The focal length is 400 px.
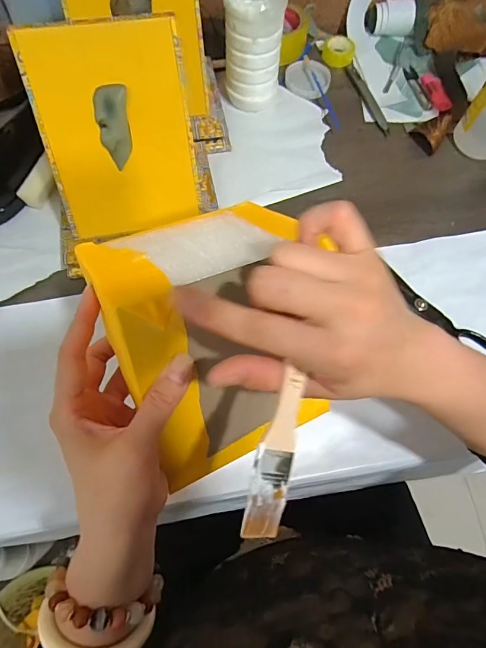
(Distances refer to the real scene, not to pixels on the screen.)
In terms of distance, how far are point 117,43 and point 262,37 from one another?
0.229 metres

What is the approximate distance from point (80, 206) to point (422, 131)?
0.493 metres

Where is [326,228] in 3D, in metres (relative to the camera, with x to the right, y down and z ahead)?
(0.043, -0.049, 0.205)

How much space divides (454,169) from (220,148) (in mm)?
349

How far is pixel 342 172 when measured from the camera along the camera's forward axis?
57.7 cm

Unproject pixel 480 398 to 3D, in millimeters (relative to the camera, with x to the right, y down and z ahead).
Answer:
(161, 50, 273)

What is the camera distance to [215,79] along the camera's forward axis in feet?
1.991

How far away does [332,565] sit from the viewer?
318 millimetres

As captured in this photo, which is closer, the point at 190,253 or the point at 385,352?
the point at 385,352

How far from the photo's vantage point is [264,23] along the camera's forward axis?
1.684 ft

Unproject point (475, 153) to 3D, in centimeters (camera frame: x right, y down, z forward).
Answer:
(34.1, -25.1, 59.0)

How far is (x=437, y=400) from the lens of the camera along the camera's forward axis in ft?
0.838

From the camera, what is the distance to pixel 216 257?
0.857ft

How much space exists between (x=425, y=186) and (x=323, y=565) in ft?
1.704

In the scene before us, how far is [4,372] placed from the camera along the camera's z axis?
46.6 centimetres

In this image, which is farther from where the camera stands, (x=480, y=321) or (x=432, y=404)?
(x=480, y=321)

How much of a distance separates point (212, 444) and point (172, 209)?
28.5 cm

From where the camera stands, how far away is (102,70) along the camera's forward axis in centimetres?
38.9

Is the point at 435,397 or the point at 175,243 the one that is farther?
the point at 175,243

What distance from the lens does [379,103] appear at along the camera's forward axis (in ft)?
2.101

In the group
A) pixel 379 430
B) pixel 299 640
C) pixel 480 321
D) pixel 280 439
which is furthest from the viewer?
pixel 480 321

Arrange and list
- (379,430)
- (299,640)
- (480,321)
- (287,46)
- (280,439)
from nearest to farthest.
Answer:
1. (280,439)
2. (299,640)
3. (379,430)
4. (480,321)
5. (287,46)

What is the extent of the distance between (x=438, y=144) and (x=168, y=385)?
0.567m
